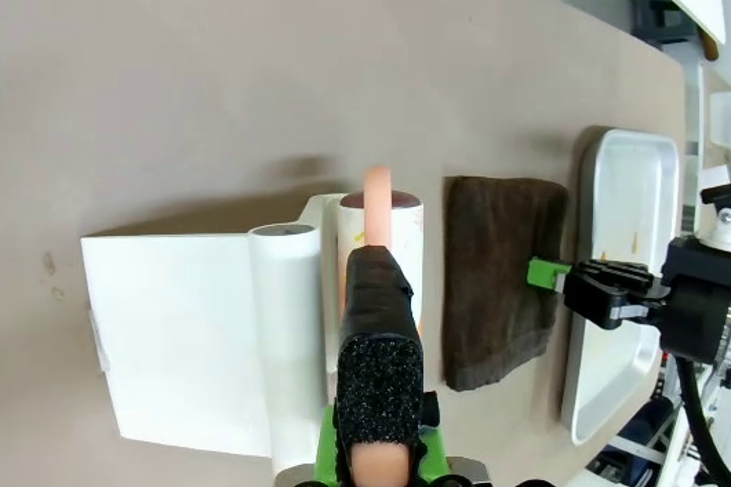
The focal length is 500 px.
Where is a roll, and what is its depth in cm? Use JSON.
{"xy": [284, 250], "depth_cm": 16.6}
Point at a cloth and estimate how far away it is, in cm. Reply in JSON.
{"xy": [501, 222], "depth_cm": 37.8}
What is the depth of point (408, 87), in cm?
33.1
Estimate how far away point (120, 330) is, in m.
0.213
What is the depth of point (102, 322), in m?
0.215
